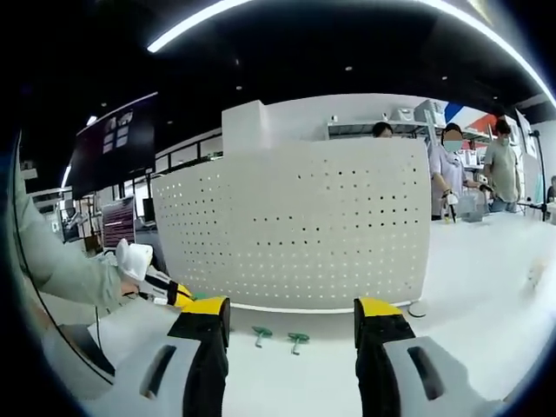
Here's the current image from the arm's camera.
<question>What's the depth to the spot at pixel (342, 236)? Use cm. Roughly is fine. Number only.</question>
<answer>34</answer>
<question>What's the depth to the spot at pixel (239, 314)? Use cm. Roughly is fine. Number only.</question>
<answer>40</answer>
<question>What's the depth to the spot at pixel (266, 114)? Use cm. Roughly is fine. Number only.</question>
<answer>280</answer>
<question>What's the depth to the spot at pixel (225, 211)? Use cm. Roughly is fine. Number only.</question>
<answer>39</answer>
